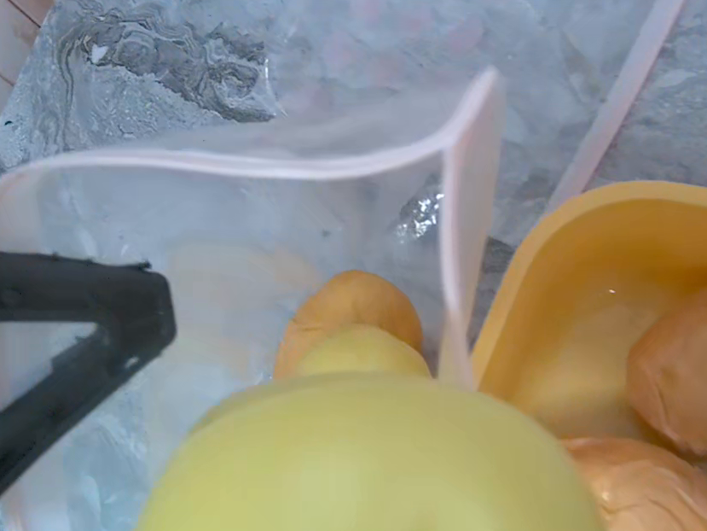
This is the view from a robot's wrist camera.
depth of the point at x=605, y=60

0.341 m.

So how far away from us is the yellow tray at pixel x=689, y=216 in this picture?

0.237 m.

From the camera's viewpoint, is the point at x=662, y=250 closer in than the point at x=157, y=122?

Yes.

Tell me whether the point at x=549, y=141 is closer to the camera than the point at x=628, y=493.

No.

